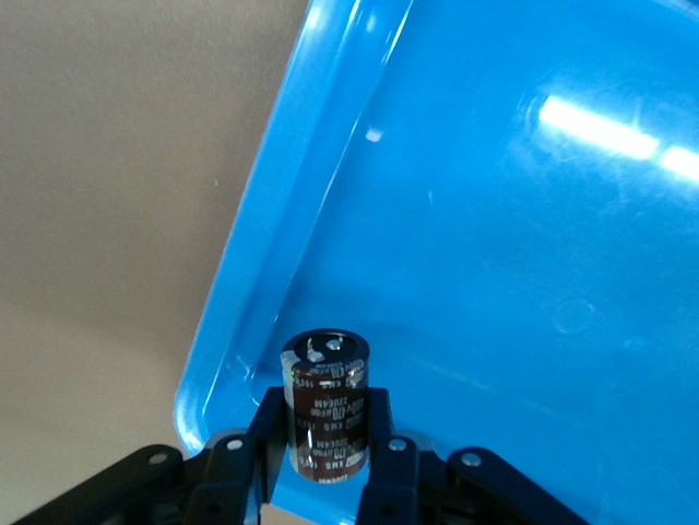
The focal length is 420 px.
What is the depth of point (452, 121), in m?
0.150
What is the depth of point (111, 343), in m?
0.206
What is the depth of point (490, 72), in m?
0.144
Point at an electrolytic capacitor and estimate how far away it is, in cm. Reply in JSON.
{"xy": [323, 361], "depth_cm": 13.6}
